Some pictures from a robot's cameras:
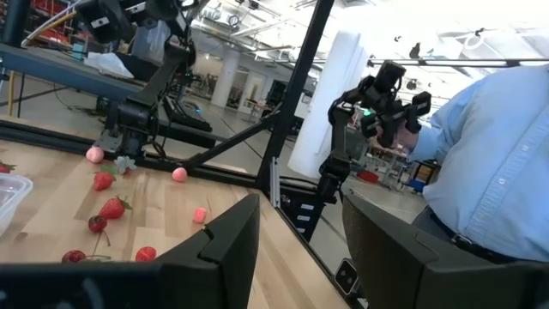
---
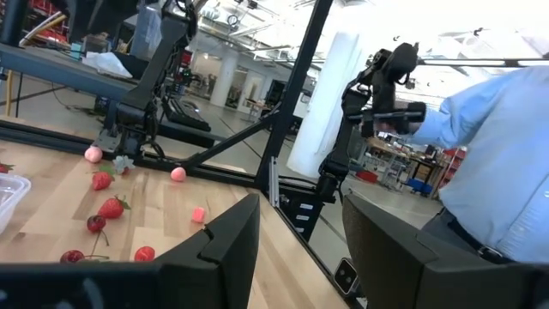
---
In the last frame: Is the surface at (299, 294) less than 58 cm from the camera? yes
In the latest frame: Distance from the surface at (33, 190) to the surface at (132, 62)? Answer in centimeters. 78.9
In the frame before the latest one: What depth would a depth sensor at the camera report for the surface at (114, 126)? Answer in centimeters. 77.8
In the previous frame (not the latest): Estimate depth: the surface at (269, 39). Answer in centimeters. 456.7
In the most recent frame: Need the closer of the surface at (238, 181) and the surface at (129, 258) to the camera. surface at (129, 258)
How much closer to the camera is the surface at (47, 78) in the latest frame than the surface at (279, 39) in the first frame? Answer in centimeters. 367.1
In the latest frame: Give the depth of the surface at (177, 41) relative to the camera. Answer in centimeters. 66.3
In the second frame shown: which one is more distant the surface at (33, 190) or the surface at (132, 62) surface at (132, 62)
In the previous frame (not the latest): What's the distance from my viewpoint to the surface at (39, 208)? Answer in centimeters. 40.8
